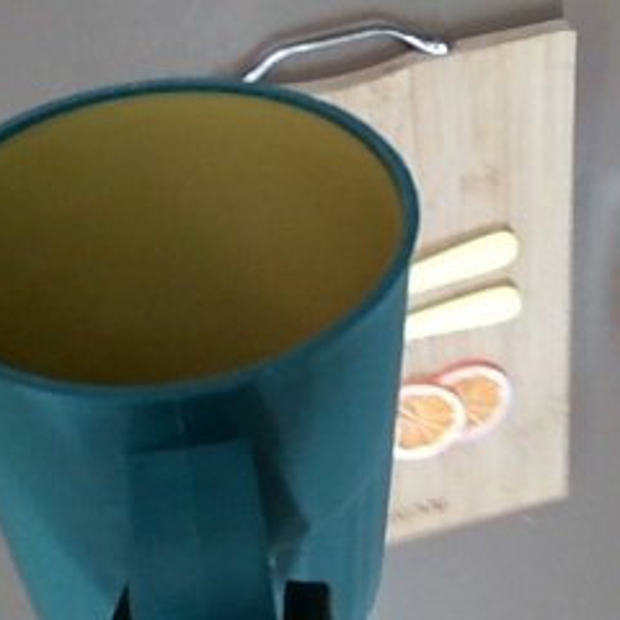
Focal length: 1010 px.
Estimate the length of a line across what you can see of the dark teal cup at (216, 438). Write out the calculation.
Physical span ≈ 6.6 cm
Edge pixels: (3, 529), (398, 362)
Span in pixels = √((398 − 3)² + (529 − 362)²) = 429 px
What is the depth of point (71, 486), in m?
0.139
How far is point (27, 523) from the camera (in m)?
0.150
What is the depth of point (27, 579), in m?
0.165
